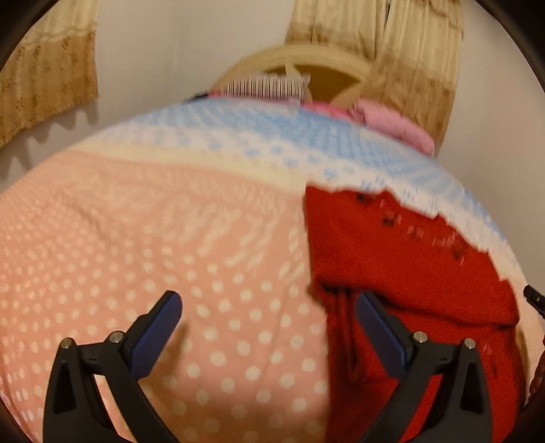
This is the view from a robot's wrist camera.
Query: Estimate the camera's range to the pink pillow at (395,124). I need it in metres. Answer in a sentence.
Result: The camera is separated from the pink pillow at (395,124) by 0.973 metres.
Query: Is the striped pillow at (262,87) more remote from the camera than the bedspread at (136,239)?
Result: yes
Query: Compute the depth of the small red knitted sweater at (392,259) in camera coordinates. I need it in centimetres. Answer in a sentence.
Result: The range from the camera to the small red knitted sweater at (392,259) is 20.3 centimetres.
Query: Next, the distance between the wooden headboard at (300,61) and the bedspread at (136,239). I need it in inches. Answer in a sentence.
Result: The actual distance between the wooden headboard at (300,61) and the bedspread at (136,239) is close to 70.0 inches.
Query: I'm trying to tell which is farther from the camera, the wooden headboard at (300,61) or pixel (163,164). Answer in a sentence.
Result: Given the wooden headboard at (300,61) and pixel (163,164), the farther one from the lens is the wooden headboard at (300,61).
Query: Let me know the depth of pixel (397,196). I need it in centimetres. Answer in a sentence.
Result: The camera is separated from pixel (397,196) by 35.7 centimetres.
